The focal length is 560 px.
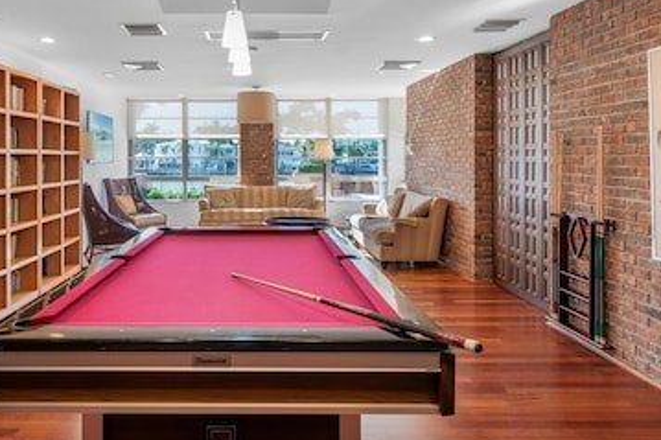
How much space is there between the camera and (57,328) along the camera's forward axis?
5.18 feet

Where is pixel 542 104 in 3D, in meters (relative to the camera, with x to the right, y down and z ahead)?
(1.87, -1.07, 5.25)

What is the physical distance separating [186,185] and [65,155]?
4.49 m

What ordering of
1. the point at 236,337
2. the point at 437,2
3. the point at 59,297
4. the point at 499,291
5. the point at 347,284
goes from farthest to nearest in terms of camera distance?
the point at 499,291, the point at 437,2, the point at 347,284, the point at 59,297, the point at 236,337

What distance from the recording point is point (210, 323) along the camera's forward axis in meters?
1.77

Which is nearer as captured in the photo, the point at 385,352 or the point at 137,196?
the point at 385,352

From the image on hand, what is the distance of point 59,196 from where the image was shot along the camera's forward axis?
18.1 feet

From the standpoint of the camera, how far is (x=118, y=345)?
151 cm

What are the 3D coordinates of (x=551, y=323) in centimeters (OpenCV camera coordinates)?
(169, 78, 476)

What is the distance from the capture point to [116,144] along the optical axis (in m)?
8.97

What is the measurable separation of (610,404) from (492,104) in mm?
3696

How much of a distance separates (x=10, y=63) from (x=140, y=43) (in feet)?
4.69

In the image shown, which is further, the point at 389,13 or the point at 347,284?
the point at 389,13

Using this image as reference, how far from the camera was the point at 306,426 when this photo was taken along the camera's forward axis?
7.20ft

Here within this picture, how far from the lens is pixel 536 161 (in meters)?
5.37

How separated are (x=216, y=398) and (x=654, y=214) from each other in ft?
9.78

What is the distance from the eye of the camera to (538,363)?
3.95 m

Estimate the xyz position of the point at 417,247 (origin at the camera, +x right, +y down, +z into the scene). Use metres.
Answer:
(1.00, 0.31, 7.00)

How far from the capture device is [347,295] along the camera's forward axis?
2.20 meters

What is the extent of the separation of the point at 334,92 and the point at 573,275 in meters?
5.94

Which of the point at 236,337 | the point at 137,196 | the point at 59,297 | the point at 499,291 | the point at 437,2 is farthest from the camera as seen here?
the point at 137,196

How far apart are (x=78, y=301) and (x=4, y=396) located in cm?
45

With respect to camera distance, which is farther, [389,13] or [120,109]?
[120,109]
